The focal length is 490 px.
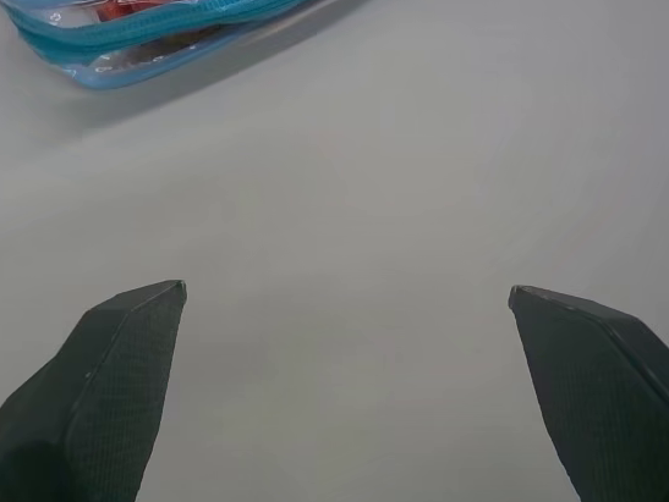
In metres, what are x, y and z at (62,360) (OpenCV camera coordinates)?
(-0.036, 0.015, 0.062)

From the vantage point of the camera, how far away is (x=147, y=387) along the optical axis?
0.251 feet

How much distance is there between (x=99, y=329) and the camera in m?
0.07

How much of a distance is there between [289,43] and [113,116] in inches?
3.53

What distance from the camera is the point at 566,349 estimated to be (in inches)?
3.17

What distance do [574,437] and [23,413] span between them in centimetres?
7.9

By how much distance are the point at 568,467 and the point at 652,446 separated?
0.02 m

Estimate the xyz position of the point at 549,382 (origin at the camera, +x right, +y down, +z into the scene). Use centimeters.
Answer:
(3.8, 2.3, 8.5)

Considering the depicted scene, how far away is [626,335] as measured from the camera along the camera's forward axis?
0.232 ft

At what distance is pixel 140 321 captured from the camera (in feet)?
0.25

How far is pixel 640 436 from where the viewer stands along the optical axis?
0.208ft

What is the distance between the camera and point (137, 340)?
0.07 meters

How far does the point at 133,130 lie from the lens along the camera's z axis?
0.22 metres

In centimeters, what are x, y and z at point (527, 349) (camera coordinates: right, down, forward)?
(3.8, 1.9, 9.5)

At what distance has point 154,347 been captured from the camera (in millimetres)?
82
